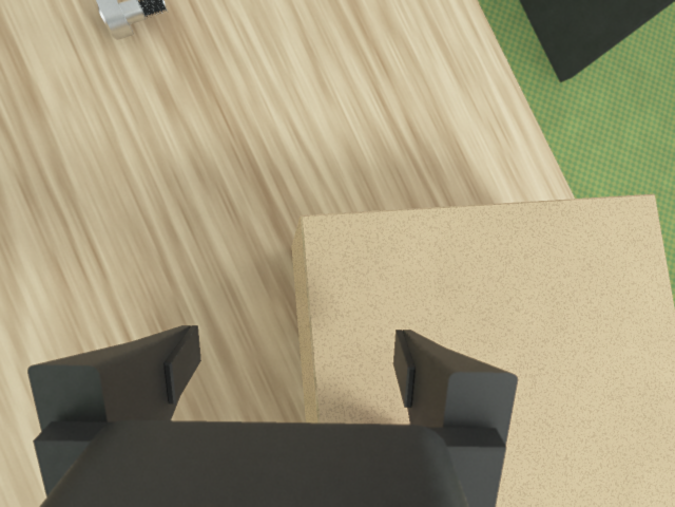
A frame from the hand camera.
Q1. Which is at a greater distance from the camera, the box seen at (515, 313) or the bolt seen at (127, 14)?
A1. the bolt

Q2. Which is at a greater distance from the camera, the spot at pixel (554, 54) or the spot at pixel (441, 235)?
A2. the spot at pixel (554, 54)

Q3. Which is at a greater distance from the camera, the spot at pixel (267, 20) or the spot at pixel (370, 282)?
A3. the spot at pixel (267, 20)

